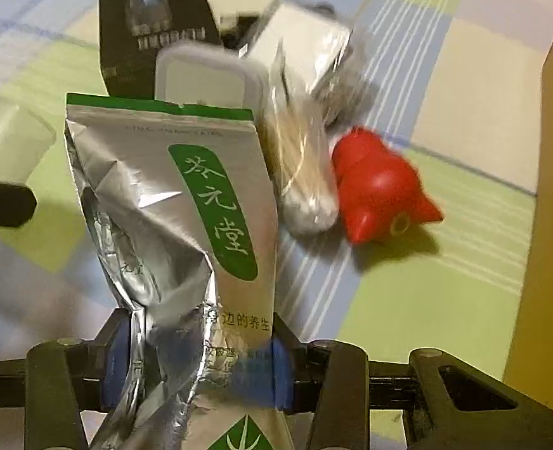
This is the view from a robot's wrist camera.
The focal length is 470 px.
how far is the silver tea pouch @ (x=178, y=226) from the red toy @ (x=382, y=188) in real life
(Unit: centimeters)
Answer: Approximately 13.3 cm
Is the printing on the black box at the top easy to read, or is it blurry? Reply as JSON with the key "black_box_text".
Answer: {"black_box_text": "blurry"}
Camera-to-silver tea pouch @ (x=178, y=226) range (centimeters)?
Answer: Approximately 12.0 cm
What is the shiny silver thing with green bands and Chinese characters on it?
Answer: It's a silver foil pouch with green trim and Chinese writing.
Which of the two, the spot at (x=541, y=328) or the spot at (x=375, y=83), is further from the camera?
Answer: The spot at (x=375, y=83)
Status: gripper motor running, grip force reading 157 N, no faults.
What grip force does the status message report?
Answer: The status message reports a grip force of 157 N.
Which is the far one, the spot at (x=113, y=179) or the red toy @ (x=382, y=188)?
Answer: The red toy @ (x=382, y=188)
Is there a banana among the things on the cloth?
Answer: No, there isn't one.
